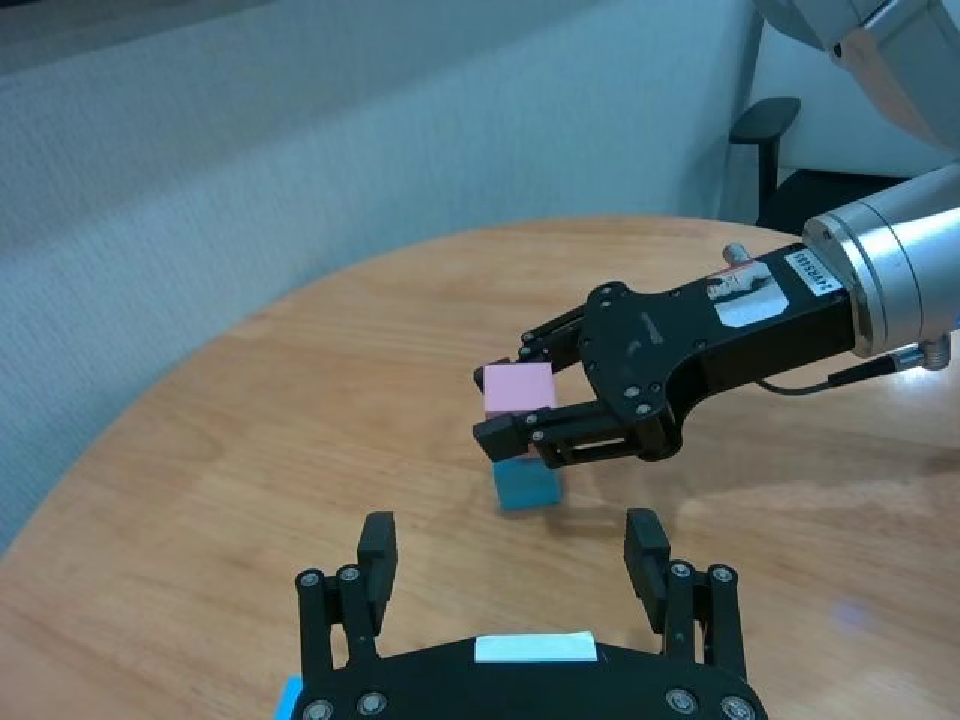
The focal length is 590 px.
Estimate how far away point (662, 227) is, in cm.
49.2
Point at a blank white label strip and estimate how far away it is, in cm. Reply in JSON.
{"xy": [536, 650], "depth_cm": 10.7}
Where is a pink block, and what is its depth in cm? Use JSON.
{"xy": [519, 390], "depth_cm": 25.3}
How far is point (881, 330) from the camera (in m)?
0.205
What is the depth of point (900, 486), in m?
0.266
